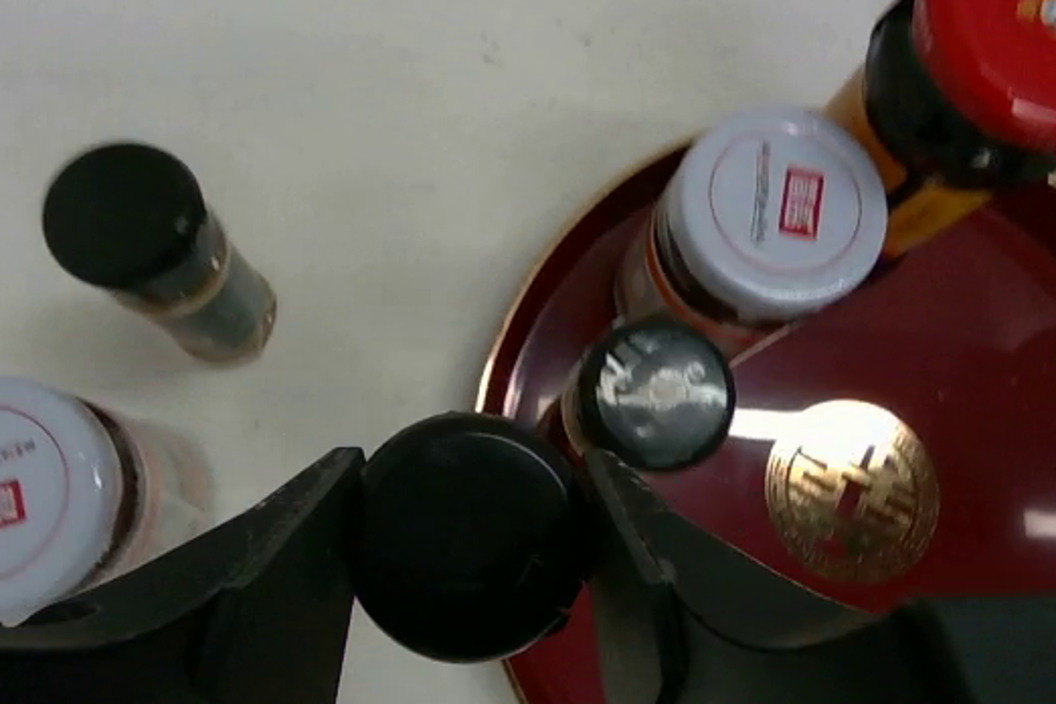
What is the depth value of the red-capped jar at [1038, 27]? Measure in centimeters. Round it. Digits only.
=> 19
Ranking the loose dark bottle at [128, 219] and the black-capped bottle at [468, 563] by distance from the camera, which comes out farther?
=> loose dark bottle
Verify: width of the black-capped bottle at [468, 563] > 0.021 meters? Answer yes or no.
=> yes
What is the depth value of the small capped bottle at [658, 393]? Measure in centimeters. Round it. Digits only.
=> 20
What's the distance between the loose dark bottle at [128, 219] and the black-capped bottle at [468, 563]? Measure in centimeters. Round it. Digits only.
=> 14
